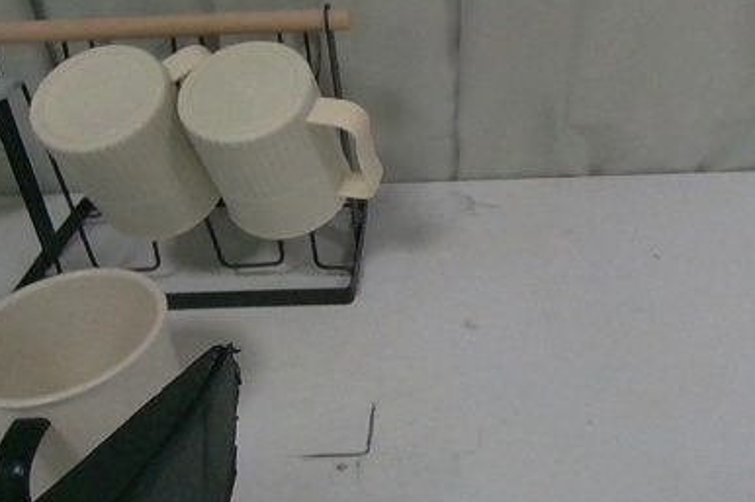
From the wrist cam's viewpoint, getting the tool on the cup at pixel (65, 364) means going down.
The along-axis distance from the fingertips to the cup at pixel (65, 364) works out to twenty-two centimetres.
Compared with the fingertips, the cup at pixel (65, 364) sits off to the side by twenty-one centimetres to the left.
